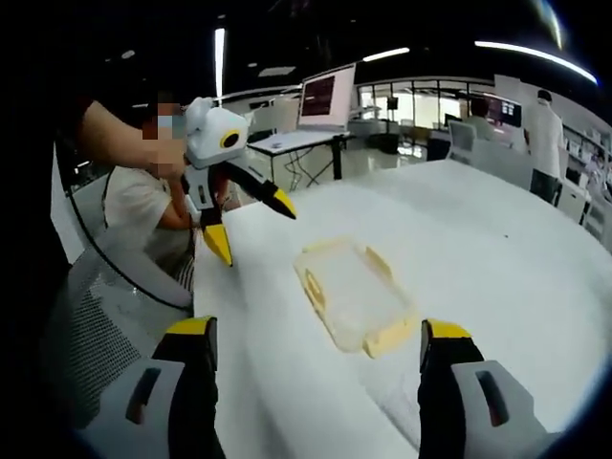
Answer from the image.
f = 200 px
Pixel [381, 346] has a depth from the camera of 0.18 metres.
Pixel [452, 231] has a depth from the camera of 0.34 metres.
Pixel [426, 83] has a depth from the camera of 3.50 metres.
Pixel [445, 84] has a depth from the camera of 3.21 metres.
